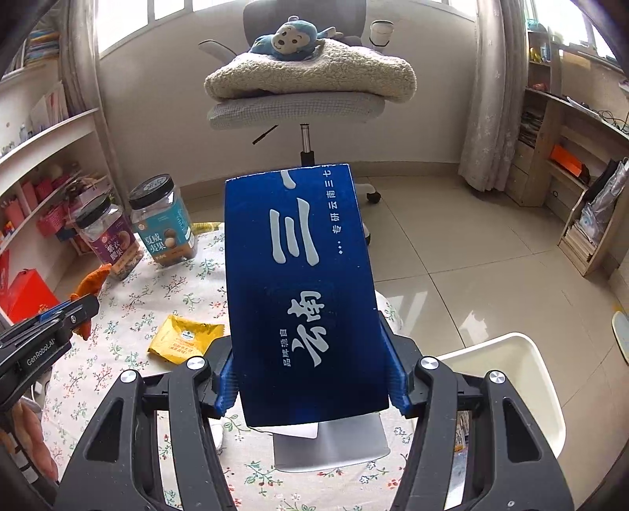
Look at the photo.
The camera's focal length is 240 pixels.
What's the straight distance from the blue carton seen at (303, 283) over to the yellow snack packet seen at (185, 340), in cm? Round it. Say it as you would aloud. twenty-eight centimetres
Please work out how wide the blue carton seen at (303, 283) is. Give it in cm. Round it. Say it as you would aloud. six centimetres
